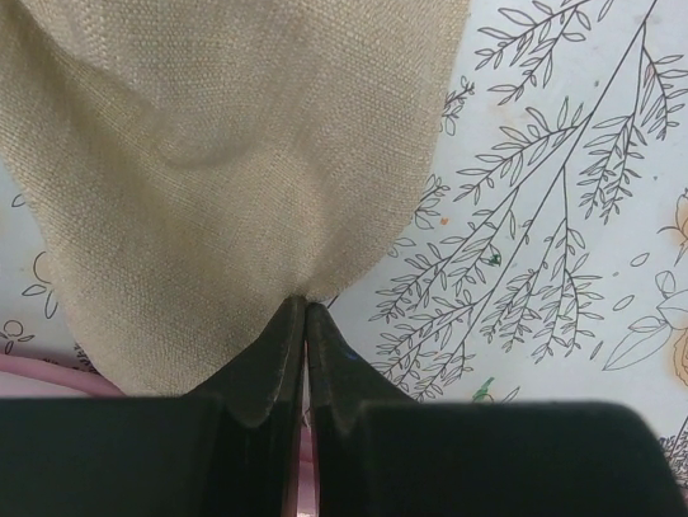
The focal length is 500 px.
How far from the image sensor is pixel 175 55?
112 mm

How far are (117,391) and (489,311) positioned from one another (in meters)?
0.119

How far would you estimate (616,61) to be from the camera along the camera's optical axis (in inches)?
5.32

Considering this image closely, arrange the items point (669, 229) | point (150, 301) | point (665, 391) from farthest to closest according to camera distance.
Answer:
point (665, 391) > point (669, 229) > point (150, 301)

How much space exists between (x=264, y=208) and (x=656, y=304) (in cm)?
13.3

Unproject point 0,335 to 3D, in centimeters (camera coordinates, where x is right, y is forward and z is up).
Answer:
(-10.2, 14.0, -2.3)

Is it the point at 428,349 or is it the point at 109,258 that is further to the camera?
the point at 428,349

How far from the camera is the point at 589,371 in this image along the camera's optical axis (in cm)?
17.8

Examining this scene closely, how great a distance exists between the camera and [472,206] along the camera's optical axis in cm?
14.6

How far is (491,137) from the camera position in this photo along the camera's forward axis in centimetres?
13.8

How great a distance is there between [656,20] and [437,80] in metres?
0.059

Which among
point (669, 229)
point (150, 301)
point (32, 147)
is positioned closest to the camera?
point (32, 147)

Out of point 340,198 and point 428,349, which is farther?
point 428,349

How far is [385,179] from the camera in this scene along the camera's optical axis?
13.3cm

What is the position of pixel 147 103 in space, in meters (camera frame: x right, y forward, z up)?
(-0.047, 0.117, 0.037)

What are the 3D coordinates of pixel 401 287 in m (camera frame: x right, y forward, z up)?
(0.017, 0.154, -0.009)

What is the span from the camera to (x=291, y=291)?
0.145m

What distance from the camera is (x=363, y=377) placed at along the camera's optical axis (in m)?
0.089

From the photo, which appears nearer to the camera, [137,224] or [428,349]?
[137,224]

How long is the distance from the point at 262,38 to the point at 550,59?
0.246 feet

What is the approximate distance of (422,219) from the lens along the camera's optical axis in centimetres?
14.5

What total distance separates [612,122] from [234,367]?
0.400ft

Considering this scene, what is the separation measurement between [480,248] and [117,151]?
0.346 ft
